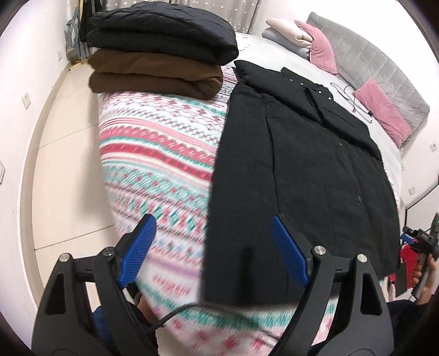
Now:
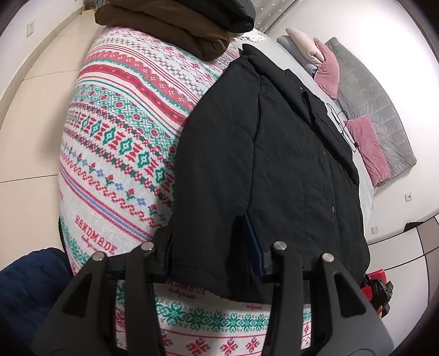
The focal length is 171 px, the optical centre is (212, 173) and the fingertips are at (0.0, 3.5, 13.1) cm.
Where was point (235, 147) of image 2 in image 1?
[258, 187]
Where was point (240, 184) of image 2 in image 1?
[269, 219]
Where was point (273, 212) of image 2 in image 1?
[301, 230]
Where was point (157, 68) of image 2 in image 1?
[171, 131]
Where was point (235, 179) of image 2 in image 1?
[264, 216]
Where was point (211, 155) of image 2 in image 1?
[241, 204]
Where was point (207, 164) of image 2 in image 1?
[240, 212]
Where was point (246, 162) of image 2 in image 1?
[270, 197]
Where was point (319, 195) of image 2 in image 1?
[342, 192]
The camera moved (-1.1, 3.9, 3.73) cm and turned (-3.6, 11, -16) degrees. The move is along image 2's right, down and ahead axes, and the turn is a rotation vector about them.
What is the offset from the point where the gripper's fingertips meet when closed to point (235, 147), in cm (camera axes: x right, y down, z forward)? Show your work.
In image 1: (258, 187)
Lens distortion: small
With the camera's turn undone = (258, 187) rotated by (3.6, -11, 16) degrees = (220, 183)
Disparity in y = 183 - 147 = 36 px
Pixels from centre = 183 - 173 = 10 px
Depth = (focal length × move down - pixels from centre × move ahead) / disparity = (171 × 3.9 - 10 × 3.73) / 36 = (666.9 - 37.3) / 36 = 629.6 / 36 = 17.5 cm
Right of the camera = (x - centre x) × depth / focal length = (235 - 212) × 17.5 / 171 = 2.4 cm
Down from the camera = (y - centre y) × depth / focal length = (147 - 173) × 17.5 / 171 = -2.7 cm
From the fingertips = (right, down, depth) - fingertips = (2.4, -2.7, 17.5) - (0.0, 3.5, 13.1) = (2.4, -6.2, 4.4) cm
Between the fingers? no
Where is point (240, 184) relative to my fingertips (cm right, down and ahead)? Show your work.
In image 1: (269, 219)
Lens distortion: too large to triangulate
Depth by eye ≈ 15.1 cm
Right of the camera = (x - centre x) × depth / focal length = (240 - 212) × 15.1 / 171 = 2.5 cm
Down from the camera = (y - centre y) × depth / focal length = (184 - 173) × 15.1 / 171 = 1.0 cm
From the fingertips = (right, down, depth) - fingertips = (2.5, 1.0, 15.1) - (0.0, 3.5, 13.1) = (2.5, -2.5, 2.0) cm
Between the fingers? no
